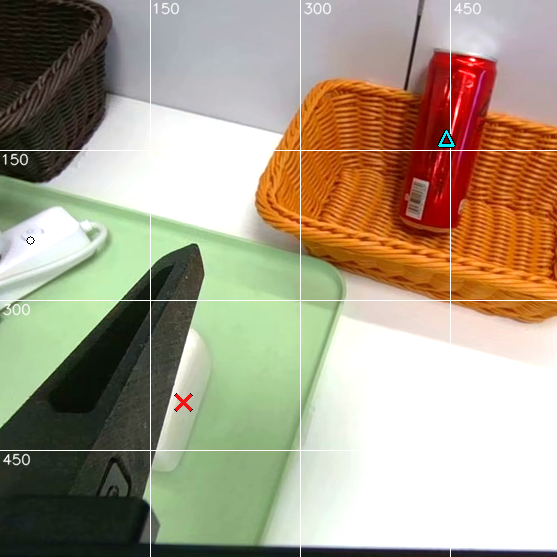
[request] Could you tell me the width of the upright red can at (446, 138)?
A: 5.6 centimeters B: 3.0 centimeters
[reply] A
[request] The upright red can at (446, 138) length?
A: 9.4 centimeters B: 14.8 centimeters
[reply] B
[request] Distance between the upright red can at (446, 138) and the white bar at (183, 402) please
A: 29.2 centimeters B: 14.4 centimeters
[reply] A
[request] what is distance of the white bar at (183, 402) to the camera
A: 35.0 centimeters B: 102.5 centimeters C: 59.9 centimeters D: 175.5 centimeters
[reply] A
